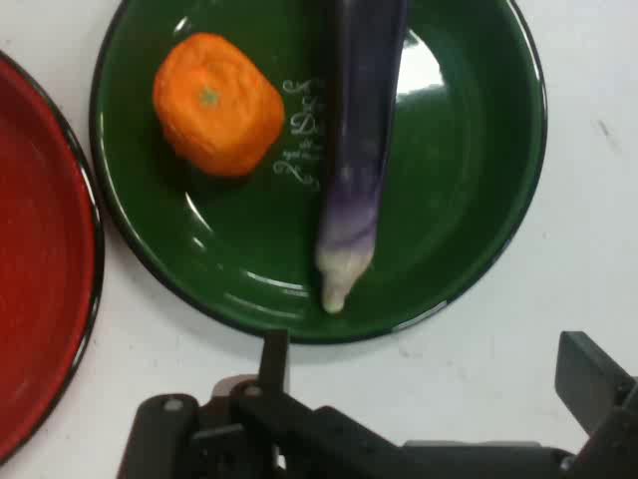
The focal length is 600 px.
Measured in 3D, the distance from pixel x=75, y=93 to pixel x=361, y=237 is 16.9 cm.
Between pixel x=141, y=185 and pixel x=311, y=211, the distance is 8.8 cm.
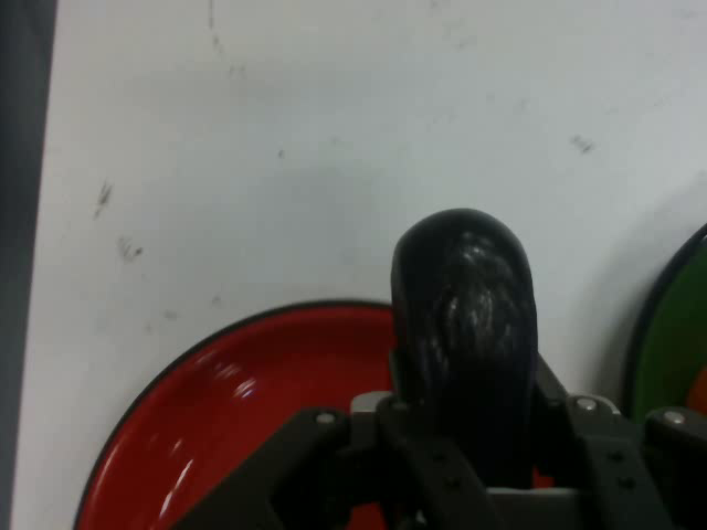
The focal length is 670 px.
Measured in 3D, the distance from pixel x=292, y=171 to pixel x=275, y=201 is 1.8 cm.
Between pixel x=169, y=33 and pixel x=235, y=98, the distance is 5.7 cm.
